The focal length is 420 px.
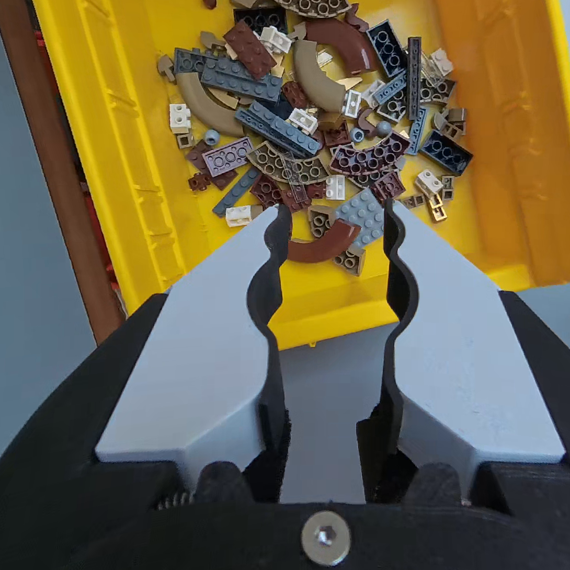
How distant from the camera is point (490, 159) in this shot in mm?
235

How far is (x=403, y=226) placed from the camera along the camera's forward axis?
11.3 centimetres

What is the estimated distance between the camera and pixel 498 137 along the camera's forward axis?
8.65 inches

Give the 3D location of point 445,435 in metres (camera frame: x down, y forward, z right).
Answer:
(0.023, 0.065, 0.025)

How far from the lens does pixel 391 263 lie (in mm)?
102

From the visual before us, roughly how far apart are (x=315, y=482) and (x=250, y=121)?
25.7 centimetres

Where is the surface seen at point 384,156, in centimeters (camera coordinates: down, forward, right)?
(-8.2, 25.2, 6.4)

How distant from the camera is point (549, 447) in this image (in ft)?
0.20

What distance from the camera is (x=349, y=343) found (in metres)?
0.30

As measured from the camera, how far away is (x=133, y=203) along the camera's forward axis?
0.692 feet

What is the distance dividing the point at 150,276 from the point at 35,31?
0.14 metres

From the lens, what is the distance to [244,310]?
0.302ft

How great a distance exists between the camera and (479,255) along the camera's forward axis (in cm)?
27.1

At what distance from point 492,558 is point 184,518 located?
37 millimetres

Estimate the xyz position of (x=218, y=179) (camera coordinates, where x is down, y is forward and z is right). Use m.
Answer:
(-0.071, 0.277, -0.041)
